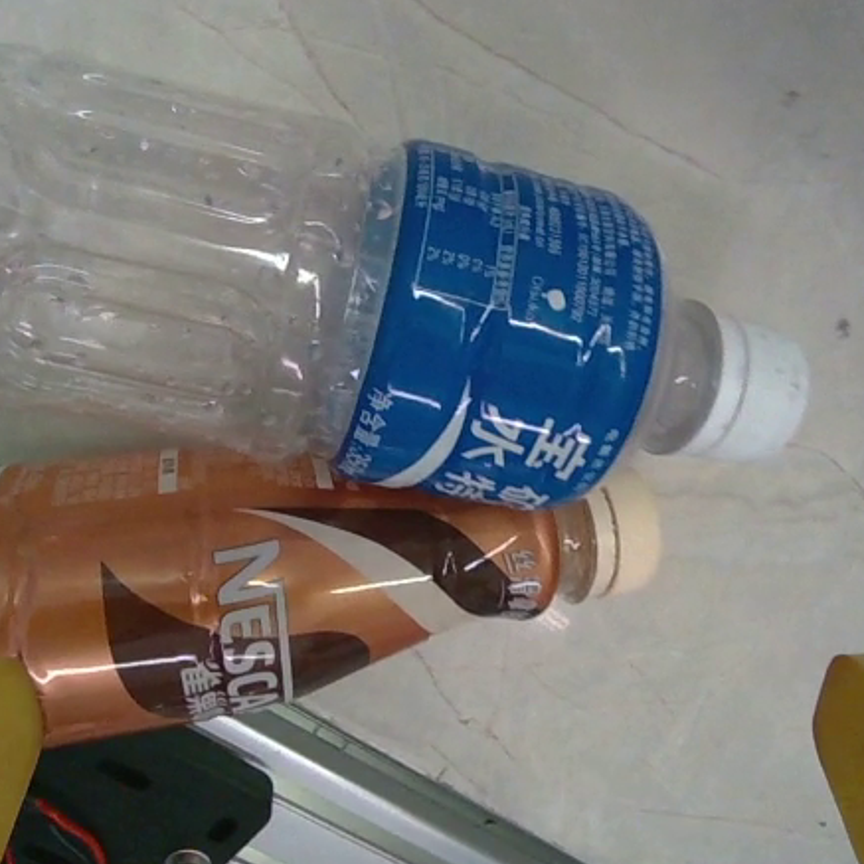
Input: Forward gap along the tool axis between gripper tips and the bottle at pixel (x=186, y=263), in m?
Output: 0.101 m
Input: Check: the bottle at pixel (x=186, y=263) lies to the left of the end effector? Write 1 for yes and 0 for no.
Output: 1
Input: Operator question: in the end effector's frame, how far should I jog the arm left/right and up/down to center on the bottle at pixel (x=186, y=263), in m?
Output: 0.052 m to the left, then 0.025 m up
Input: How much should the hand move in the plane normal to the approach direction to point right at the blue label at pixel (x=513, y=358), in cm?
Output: 1.4 cm to the right, then 2.6 cm up
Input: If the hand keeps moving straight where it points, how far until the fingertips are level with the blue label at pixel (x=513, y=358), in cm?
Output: 4.5 cm
